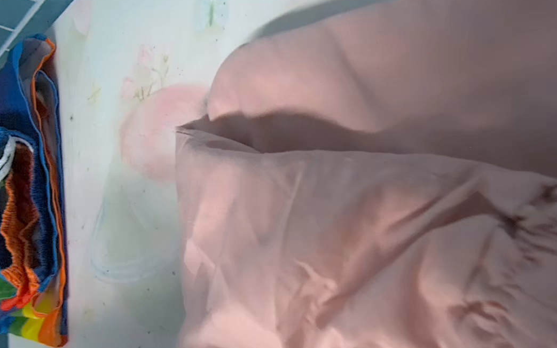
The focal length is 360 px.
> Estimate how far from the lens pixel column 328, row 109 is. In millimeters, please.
around 187 millimeters
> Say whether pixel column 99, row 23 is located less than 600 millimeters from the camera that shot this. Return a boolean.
true
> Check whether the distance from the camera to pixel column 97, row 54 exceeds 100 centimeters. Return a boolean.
false
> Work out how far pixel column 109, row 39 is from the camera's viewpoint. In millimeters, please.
around 392 millimeters
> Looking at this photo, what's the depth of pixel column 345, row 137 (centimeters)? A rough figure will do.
around 18 centimeters
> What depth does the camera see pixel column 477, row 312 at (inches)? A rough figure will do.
around 4 inches
